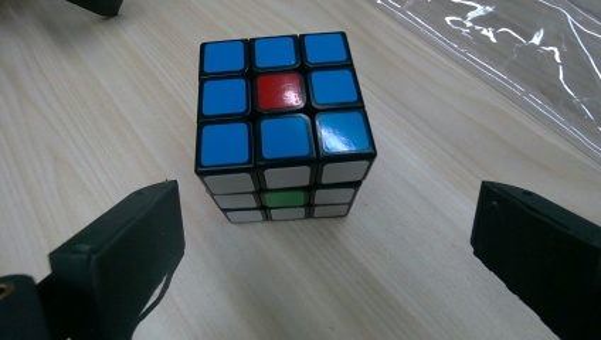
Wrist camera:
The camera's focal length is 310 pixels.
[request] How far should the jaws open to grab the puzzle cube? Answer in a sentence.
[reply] The width of the puzzle cube is 5.5 centimetres.
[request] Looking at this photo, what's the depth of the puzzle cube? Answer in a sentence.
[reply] The distance from the camera to the puzzle cube is 9.8 centimetres.
